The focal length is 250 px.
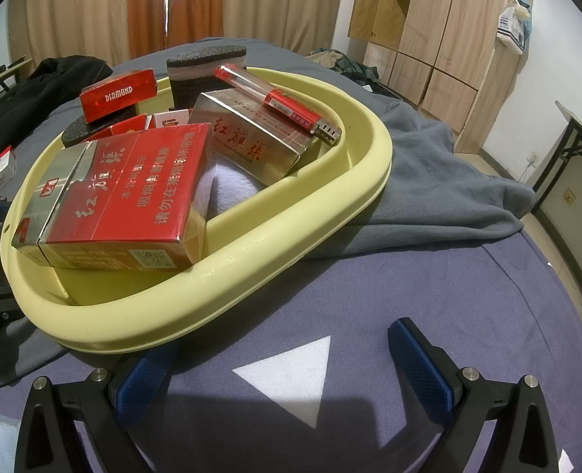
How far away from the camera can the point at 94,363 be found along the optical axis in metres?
0.091

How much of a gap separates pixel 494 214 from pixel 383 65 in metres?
2.209

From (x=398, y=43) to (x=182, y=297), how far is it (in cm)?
247.3

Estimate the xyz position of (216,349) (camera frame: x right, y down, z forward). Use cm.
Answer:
(-3.6, 5.5, 11.4)

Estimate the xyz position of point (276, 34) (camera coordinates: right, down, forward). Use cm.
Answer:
(-8.3, -126.6, 124.8)

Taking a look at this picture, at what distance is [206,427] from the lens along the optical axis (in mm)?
88

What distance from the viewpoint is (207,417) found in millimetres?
91

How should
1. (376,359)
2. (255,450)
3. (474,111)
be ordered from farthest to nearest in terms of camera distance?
(474,111) → (376,359) → (255,450)

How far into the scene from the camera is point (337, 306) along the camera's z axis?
0.455ft

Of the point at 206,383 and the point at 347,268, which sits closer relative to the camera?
the point at 206,383

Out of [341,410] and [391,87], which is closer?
[341,410]

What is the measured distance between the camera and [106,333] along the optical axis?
63mm

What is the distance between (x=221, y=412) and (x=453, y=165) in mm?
255

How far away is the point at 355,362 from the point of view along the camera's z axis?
0.388 ft

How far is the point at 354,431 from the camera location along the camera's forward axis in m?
0.095

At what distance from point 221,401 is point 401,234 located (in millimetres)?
143

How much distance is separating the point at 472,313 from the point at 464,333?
17mm

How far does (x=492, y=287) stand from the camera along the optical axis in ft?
0.482

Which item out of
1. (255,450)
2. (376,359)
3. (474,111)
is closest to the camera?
(255,450)

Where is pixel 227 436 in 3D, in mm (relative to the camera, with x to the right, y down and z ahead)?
(-28, 89, 87)

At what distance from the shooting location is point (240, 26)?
1033mm

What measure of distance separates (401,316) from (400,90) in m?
2.131

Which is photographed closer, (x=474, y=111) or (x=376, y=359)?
(x=376, y=359)
